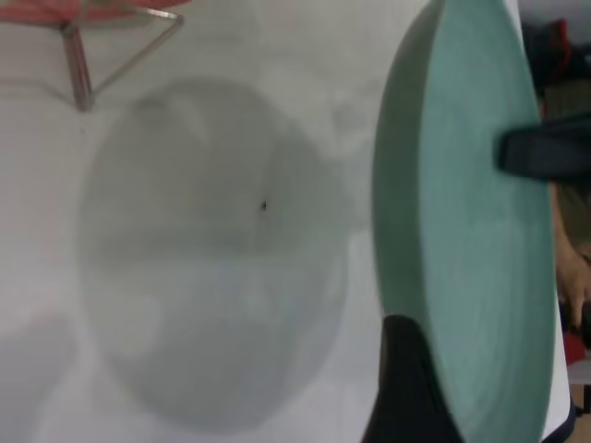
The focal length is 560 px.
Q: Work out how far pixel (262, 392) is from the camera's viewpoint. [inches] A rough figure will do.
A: 13 in
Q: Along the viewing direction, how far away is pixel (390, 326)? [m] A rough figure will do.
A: 0.12 m
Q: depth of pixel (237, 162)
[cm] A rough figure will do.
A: 35 cm
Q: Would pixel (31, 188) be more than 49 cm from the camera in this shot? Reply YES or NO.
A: NO
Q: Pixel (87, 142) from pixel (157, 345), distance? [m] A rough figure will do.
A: 0.11 m
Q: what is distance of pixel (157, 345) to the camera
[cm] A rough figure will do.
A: 29 cm
